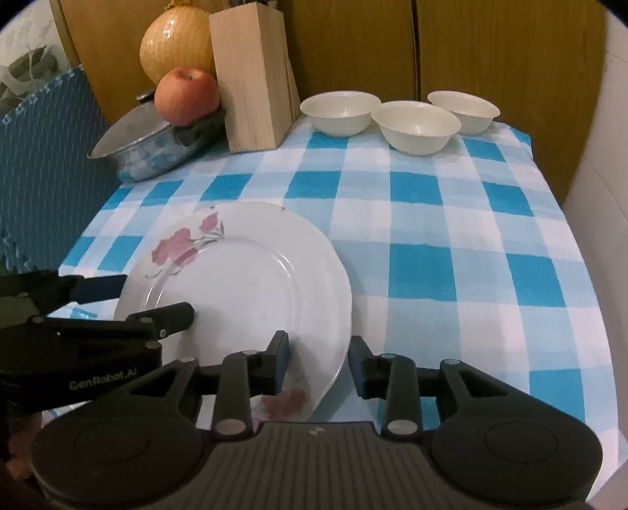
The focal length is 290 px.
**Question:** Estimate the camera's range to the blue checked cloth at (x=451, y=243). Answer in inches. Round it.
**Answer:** roughly 10 in

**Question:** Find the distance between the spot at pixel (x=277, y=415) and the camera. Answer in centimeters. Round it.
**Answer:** roughly 13 cm

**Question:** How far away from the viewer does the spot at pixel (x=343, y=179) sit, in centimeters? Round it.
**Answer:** roughly 32 cm

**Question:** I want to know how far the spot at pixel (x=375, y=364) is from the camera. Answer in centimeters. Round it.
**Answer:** roughly 10 cm

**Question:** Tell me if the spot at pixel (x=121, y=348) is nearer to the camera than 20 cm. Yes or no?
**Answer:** yes

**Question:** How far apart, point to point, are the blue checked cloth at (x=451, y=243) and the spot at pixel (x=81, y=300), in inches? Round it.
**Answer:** roughly 12 in

